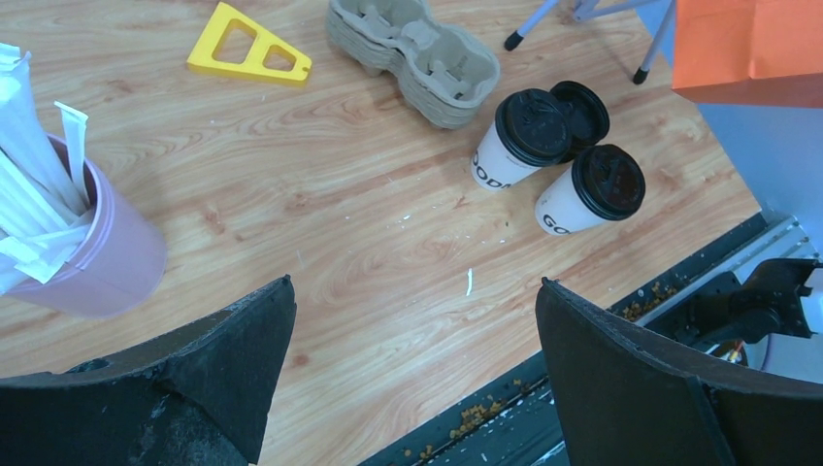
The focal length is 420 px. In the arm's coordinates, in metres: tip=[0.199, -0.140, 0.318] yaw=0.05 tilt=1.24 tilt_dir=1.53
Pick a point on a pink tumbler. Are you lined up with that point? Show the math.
Pink tumbler: pixel (107, 252)
Going straight down, the gripper lands at: (334, 349)
Error right in the image ≈ -0.171 m
Error up in the image ≈ 0.049 m
Image right, in the arm's axes = (cos(yaw), sin(yaw)) = (cos(0.05), sin(0.05)) = (0.999, 0.050)
Image up, in the arm's axes = (-sin(yaw), cos(yaw)) = (-0.050, 0.999)
Move = error right * image right + error up * image up = -0.171 * (0.999, 0.050) + 0.049 * (-0.050, 0.999) = (-0.173, 0.040) m
Target = tip + move = (0.199, -0.140) + (-0.173, 0.040) = (0.026, -0.100) m
Distance to move = sqrt((-0.173)^2 + 0.040^2) = 0.178 m
Lined up (within 0.02 m)? 0.178 >= 0.02, so no
